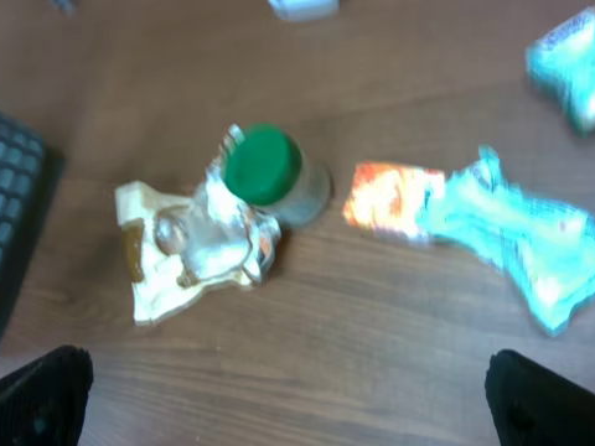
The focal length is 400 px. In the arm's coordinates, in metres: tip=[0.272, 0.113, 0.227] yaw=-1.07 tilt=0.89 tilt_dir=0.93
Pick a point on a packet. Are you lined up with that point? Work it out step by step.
Packet: at (590, 63)
Spot straight below the gripper: (447, 372)
Error right in the picture ≈ 0.122 m
Error up in the picture ≈ 0.196 m
Picture right, in the arm's axes = (cos(yaw), sin(yaw)) = (cos(-1.07), sin(-1.07)) = (0.480, -0.877)
Picture up, in the arm's axes = (-sin(yaw), cos(yaw)) = (0.877, 0.480)
Move = error right × picture right + error up × picture up = 0.122 × (0.480, -0.877) + 0.196 × (0.877, 0.480) = (0.230, -0.013) m
Goal = tip + move = (0.272, 0.113) + (0.230, -0.013) = (0.502, 0.100) m
Length of the move = √(0.230² + (-0.013)²) = 0.230 m
Lined up (within 0.02 m)? 0.230 ≥ 0.02, so no
